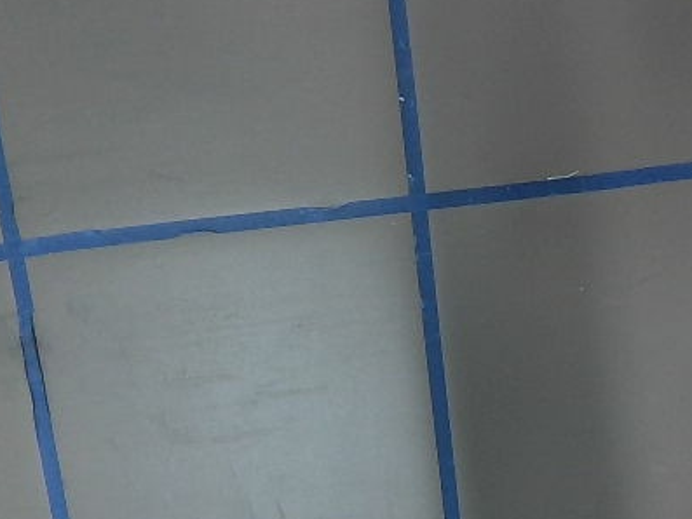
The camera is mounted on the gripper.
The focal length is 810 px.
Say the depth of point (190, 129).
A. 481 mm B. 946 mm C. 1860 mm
A
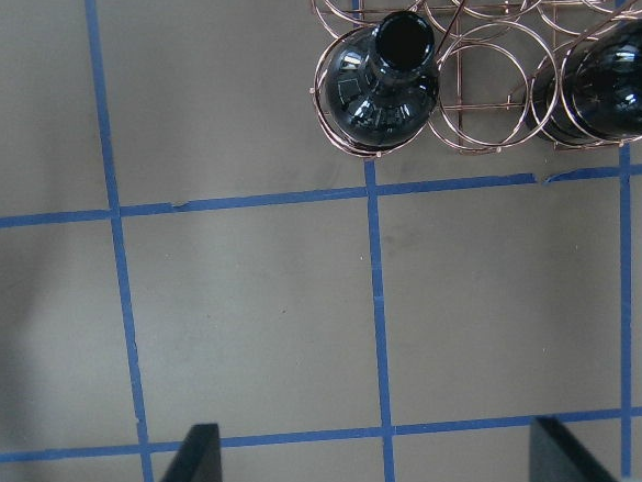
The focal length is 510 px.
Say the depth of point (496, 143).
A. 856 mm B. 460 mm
B
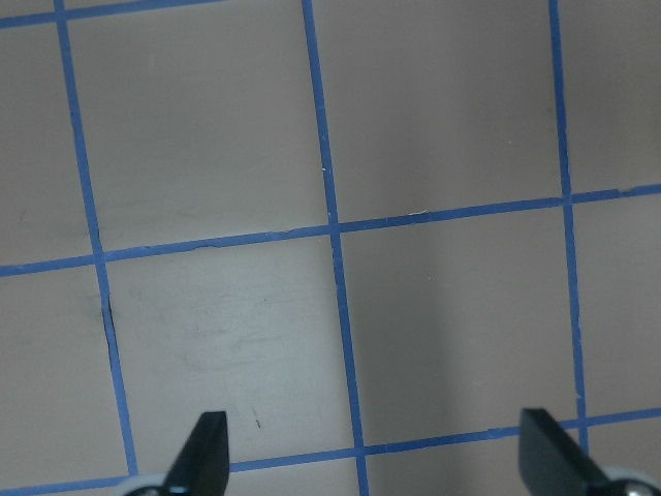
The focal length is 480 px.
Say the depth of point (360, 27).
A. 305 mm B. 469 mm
B
